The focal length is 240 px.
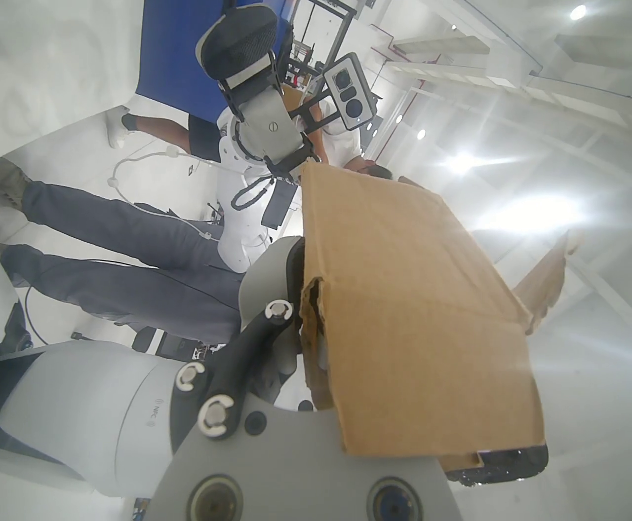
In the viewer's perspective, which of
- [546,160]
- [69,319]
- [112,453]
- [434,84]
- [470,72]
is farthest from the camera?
[434,84]

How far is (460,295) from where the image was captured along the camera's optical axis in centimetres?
7.1

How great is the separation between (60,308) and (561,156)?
257.79 inches

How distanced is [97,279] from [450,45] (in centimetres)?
740.9

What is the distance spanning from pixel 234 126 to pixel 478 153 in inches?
243.69

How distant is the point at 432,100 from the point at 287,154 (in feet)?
25.254

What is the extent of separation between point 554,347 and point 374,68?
732.0 centimetres

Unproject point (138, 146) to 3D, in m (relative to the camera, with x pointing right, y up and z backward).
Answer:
(-1.272, 0.867, -1.729)

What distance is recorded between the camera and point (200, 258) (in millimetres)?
885

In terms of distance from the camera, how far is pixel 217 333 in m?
0.849

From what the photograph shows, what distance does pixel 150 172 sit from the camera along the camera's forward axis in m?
2.023

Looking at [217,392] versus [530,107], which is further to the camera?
[530,107]

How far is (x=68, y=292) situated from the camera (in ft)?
2.623

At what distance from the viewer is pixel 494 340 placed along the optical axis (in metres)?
0.063

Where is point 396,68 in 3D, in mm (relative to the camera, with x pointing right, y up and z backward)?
(2472, 5279, -6226)

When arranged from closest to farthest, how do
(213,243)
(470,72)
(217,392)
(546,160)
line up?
(217,392), (213,243), (546,160), (470,72)

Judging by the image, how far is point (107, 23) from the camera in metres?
0.304

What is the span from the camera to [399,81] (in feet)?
21.154

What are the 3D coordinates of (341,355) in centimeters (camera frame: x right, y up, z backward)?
(0.9, -2.5, -6.1)

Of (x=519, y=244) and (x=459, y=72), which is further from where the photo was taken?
(x=459, y=72)

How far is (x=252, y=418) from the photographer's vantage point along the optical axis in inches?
2.45

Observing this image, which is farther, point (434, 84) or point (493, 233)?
point (434, 84)

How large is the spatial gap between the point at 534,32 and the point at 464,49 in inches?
60.33
